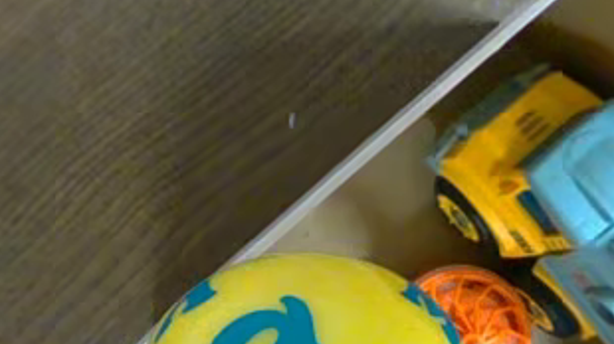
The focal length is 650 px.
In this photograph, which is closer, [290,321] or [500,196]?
[290,321]

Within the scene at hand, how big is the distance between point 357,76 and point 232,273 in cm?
17.6

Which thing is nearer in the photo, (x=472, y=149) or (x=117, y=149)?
(x=472, y=149)

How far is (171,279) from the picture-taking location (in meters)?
0.249

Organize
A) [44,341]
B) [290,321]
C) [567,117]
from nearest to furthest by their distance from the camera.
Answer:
1. [290,321]
2. [567,117]
3. [44,341]

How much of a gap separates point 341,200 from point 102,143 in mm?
95

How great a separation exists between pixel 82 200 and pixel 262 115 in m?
0.077

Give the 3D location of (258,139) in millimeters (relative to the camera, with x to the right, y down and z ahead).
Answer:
(-19, -12, 254)

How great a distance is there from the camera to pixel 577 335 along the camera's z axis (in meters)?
0.226

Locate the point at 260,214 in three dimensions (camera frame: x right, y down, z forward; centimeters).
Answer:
(-1.8, 1.7, 25.2)

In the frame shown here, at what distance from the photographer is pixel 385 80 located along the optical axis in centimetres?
25.8

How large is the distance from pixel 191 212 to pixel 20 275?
0.070 meters

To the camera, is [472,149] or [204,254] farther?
[204,254]

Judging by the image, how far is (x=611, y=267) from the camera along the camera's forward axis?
7.36 inches

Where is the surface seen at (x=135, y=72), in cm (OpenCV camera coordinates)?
(-6.6, -3.8, 25.3)

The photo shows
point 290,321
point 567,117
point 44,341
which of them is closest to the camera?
point 290,321

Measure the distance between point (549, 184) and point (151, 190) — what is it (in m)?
0.145

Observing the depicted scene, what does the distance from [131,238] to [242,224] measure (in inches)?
1.70

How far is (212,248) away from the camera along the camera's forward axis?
0.820ft

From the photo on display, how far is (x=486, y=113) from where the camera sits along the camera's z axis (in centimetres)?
22.1

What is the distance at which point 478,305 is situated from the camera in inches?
8.92

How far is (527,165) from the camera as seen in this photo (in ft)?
0.633

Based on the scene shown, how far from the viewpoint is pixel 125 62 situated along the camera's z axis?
9.96 inches
